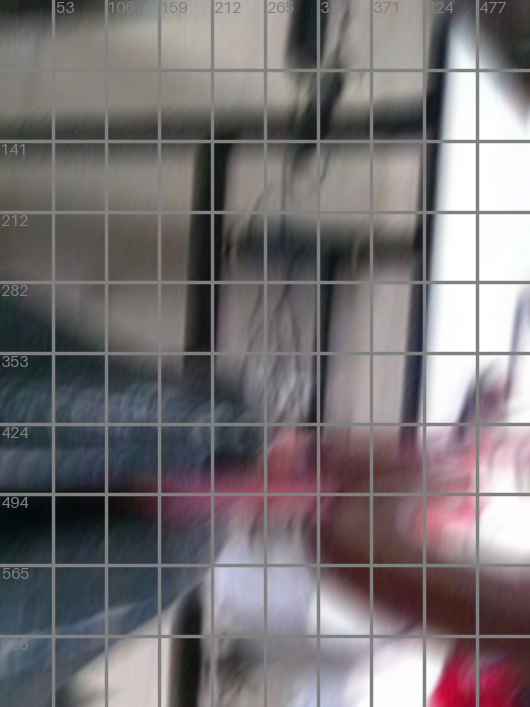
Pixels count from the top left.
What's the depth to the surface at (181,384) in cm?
approximately 7.6 cm
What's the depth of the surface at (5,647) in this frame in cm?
approximately 5.9 cm
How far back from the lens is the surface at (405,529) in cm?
approximately 6.2 cm
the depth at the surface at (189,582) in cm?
approximately 7.9 cm
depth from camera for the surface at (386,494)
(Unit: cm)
approximately 6.6 cm
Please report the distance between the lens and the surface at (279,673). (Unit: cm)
approximately 63.7 cm
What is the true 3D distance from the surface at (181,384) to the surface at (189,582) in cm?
approximately 1.9 cm
